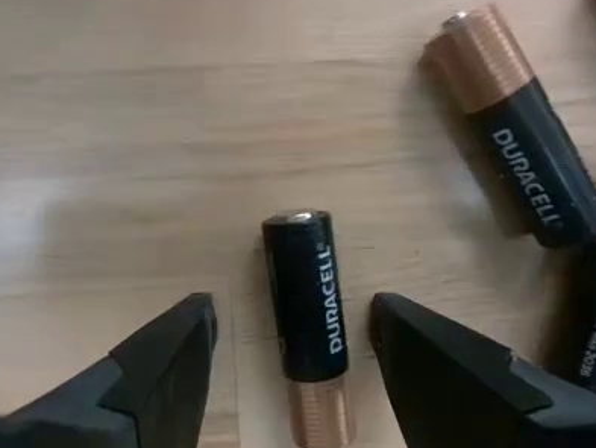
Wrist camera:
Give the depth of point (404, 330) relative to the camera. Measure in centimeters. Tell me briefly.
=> The z-distance from the camera to point (404, 330) is 9.2 centimeters.
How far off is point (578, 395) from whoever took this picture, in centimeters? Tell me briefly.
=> Measured from the camera, point (578, 395) is 6.6 centimeters away.
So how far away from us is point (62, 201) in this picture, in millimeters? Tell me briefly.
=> Point (62, 201) is at a depth of 91 millimeters.
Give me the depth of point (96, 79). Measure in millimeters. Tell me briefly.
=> The z-distance from the camera to point (96, 79) is 88 millimeters.
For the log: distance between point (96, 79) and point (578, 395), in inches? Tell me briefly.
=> The real-world distance between point (96, 79) and point (578, 395) is approximately 3.6 inches.
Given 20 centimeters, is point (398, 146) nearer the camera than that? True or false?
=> True.
